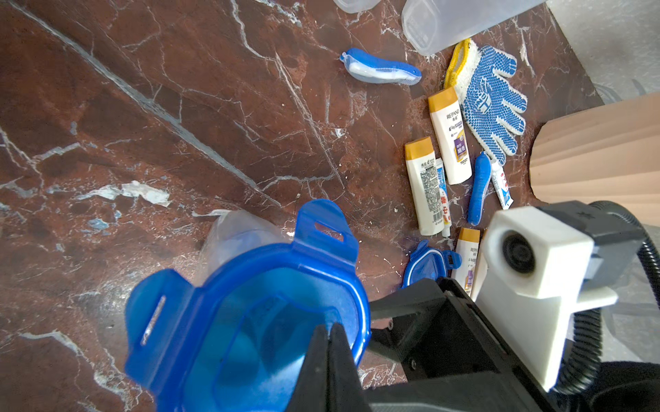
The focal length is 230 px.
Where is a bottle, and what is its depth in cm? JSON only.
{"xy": [443, 102], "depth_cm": 29.4}
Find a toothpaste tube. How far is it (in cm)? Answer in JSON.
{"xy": [448, 219], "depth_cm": 33.2}
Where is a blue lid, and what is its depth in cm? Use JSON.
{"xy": [429, 263], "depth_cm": 34.7}
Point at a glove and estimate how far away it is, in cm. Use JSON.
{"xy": [493, 103], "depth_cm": 36.5}
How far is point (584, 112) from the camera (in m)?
0.404
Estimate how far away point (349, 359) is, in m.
0.073
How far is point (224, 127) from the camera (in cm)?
20.3
